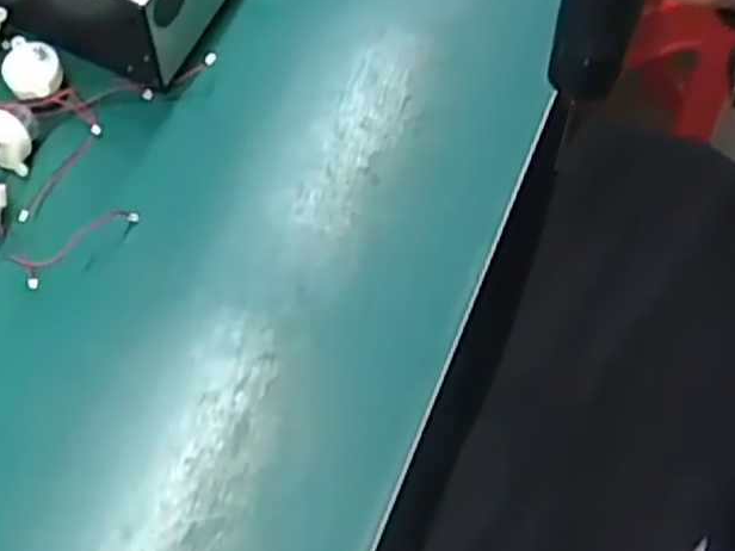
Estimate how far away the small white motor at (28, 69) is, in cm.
52.9
